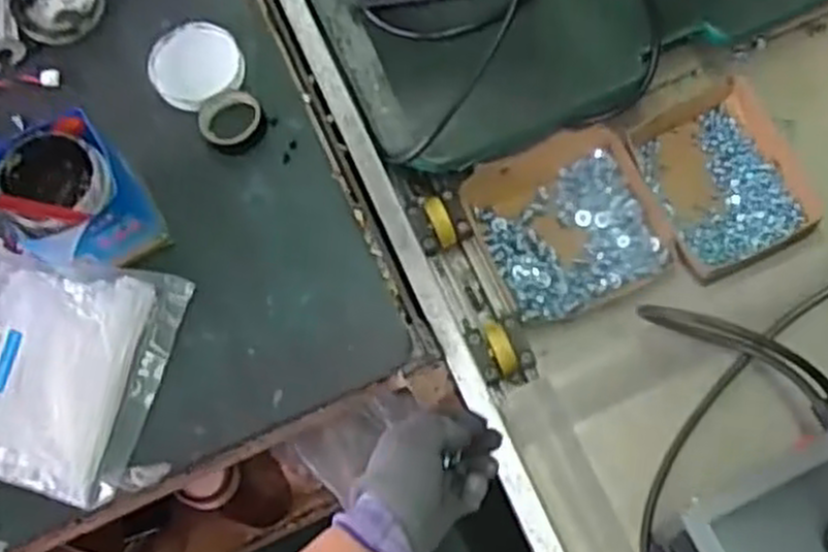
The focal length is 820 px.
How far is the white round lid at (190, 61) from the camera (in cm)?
79.7
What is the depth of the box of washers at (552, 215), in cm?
82.0
